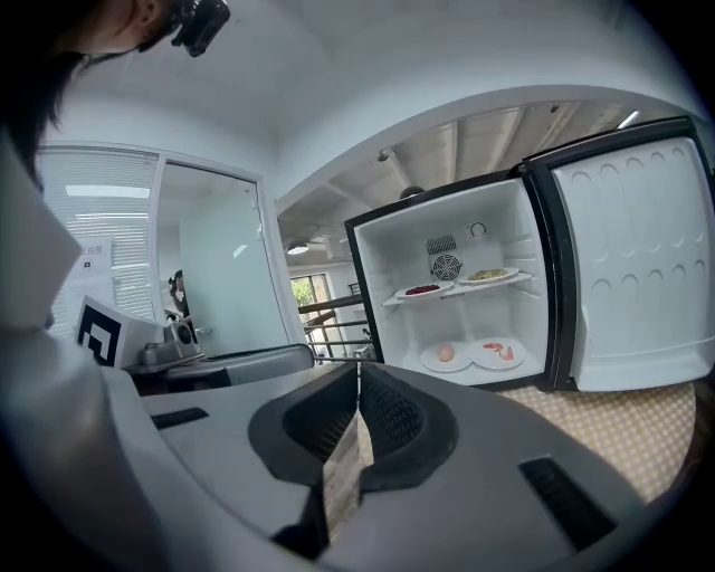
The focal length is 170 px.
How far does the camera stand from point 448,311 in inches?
20.11

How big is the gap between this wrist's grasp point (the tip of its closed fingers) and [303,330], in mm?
1605

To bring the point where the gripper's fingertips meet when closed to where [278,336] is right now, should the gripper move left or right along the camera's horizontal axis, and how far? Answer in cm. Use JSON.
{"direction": "left", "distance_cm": 73.3}

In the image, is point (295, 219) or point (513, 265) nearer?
point (513, 265)

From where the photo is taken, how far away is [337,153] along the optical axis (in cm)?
123.1

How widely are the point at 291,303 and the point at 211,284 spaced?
0.700 m

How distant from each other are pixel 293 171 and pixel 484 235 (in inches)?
71.03

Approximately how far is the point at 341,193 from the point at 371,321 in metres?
3.883

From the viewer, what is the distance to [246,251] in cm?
132.5

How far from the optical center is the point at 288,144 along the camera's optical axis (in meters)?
1.543

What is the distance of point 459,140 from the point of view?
94.38 inches

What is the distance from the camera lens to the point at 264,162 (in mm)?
1511

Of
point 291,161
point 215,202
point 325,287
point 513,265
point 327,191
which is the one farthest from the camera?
point 325,287

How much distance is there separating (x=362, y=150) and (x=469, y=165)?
3606mm

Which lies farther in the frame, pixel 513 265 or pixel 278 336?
pixel 278 336

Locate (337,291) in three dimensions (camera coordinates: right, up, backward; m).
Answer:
(-0.549, -0.228, -4.371)

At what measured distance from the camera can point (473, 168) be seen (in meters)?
3.129

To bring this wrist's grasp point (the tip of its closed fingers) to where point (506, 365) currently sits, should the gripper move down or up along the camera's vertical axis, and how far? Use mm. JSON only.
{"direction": "down", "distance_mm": 144}

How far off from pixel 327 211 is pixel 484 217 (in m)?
4.202

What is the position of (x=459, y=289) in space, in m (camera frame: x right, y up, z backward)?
(0.223, -0.017, -0.342)

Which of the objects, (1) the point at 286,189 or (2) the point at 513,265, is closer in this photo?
(2) the point at 513,265

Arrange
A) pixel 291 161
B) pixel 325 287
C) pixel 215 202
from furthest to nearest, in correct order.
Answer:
pixel 325 287 > pixel 291 161 > pixel 215 202

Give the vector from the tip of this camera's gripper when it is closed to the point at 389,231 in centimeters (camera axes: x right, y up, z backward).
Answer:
(8.8, 18.8, -33.3)

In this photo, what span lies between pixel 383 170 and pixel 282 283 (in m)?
3.306

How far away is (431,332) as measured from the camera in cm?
53.9

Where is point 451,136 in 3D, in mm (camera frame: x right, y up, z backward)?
(1748, 2741, -2363)

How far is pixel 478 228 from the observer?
0.435m
